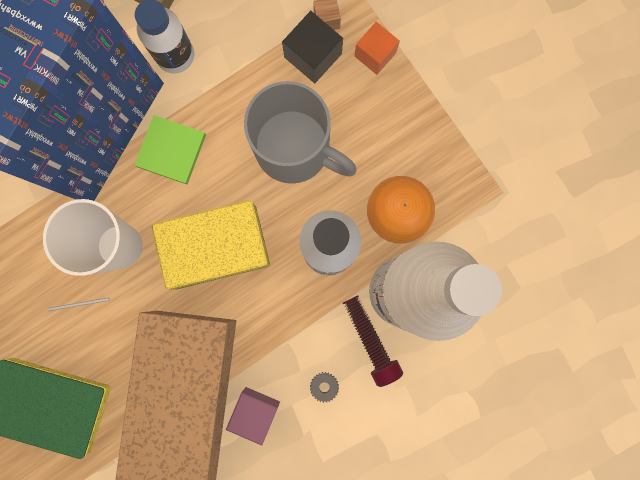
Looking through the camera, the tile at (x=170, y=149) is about sixty-five centimetres away.
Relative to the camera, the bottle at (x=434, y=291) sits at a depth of thirty-nine centimetres.
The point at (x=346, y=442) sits sixty-four centimetres from the camera.
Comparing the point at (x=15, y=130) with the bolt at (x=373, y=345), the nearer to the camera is the point at (x=15, y=130).
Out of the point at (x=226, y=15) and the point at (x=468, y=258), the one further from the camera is the point at (x=226, y=15).
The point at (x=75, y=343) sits sixty-four centimetres from the camera.
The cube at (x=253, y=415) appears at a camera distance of sixty centimetres.
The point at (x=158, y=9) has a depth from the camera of fifty-eight centimetres.
